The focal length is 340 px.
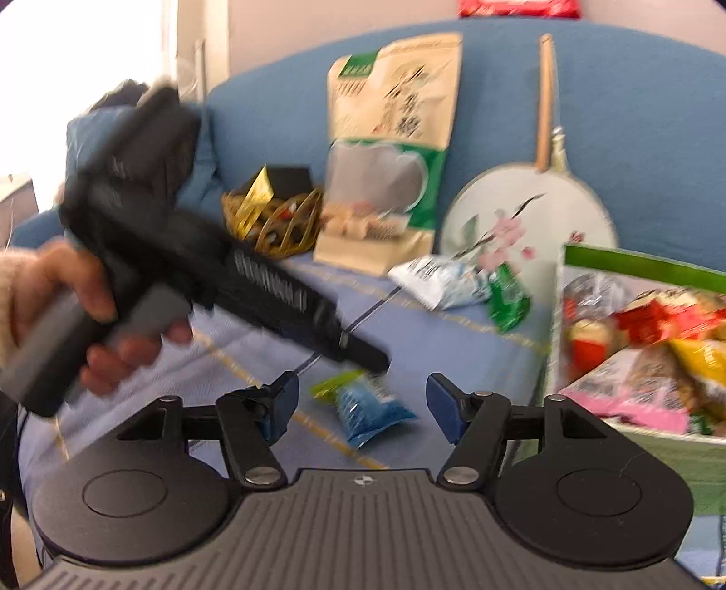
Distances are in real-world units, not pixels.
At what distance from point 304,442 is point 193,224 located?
0.449 feet

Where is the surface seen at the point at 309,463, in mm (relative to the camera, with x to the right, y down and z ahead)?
(-32, 93, 172)

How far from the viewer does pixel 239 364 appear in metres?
0.25

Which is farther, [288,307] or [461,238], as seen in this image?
[461,238]

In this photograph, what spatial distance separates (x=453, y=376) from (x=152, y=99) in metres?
0.25

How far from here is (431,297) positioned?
27.9 centimetres

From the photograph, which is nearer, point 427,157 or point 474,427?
point 474,427

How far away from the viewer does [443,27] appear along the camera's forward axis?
1.085ft

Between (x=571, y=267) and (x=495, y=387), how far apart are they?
142mm

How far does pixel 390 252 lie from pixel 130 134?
0.916 feet

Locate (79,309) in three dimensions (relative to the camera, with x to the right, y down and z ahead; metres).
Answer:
(-0.140, 0.006, 0.119)

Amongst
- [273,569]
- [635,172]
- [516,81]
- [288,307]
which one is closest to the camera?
[273,569]

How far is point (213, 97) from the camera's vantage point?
0.62 metres

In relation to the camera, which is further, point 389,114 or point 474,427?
point 389,114

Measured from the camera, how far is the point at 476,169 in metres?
0.34

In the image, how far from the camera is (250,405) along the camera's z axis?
89mm

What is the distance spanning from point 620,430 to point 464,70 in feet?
1.29

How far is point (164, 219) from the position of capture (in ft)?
0.37

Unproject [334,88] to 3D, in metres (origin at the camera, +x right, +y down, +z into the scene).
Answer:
(-0.042, -0.273, 0.380)

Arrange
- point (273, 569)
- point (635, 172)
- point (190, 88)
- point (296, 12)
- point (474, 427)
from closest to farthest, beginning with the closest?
1. point (273, 569)
2. point (474, 427)
3. point (635, 172)
4. point (296, 12)
5. point (190, 88)

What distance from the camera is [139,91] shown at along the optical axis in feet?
1.80

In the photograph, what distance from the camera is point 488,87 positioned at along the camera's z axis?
31.1 centimetres

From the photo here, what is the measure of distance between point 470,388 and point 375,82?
34.8 cm
